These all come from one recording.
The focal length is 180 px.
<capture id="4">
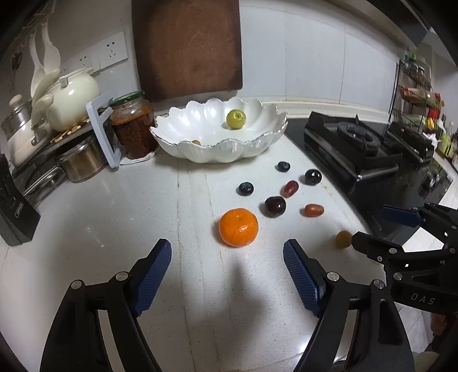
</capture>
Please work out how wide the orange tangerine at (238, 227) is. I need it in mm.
44 millimeters
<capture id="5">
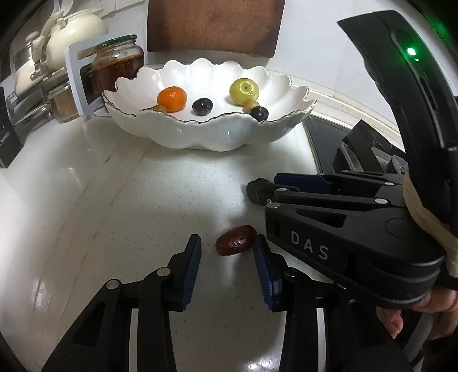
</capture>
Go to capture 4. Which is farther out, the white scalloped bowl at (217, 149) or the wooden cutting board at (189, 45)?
the wooden cutting board
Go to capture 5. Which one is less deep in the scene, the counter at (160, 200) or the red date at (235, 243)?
the red date
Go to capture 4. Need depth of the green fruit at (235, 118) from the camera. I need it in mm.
382 millimeters
